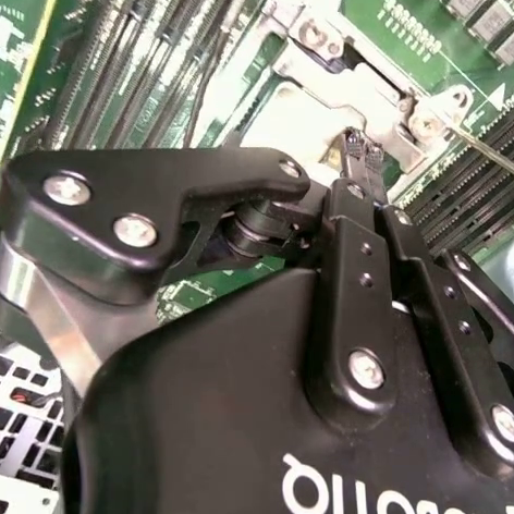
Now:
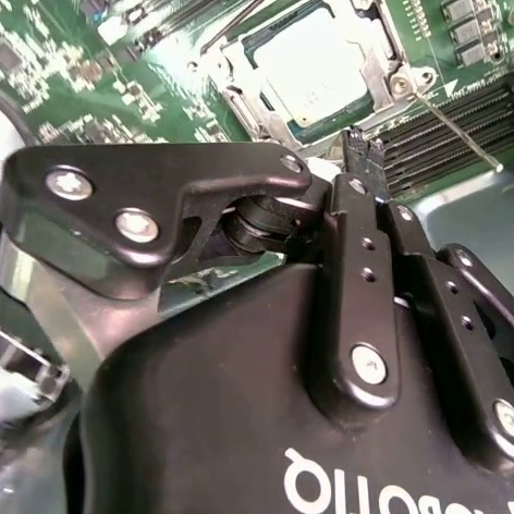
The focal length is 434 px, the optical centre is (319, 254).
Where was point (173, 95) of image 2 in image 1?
hidden
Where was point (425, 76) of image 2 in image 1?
[456, 98]
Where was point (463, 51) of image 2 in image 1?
[497, 48]
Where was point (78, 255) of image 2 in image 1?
moved
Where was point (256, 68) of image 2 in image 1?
hidden
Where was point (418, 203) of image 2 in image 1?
[511, 247]
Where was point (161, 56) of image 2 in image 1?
hidden
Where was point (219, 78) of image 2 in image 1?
hidden
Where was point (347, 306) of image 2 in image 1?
moved
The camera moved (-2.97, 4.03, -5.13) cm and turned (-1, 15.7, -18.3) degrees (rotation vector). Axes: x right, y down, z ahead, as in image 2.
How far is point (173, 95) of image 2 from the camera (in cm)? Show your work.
Match in image 1: hidden, so can't triangulate
Depth by eye: about 20.8 cm
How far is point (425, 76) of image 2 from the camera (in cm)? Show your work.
Match in image 1: (456, 98)
Lens distortion: small
With the camera's turn undone = (456, 98) rotated by (1, -15.7, 18.3) degrees = (375, 129)
Parallax in y = 129 - 76 = 53 px
Pixels from centre = 129 - 254 = -125 px
Depth = (focal length * move down - pixels from centre * move ahead) / parallax = (434 * 4.03 - (-125) * (-5.13)) / 53 = (1749.02 - 641.25) / 53 = 1107.77 / 53 = 20.9 cm
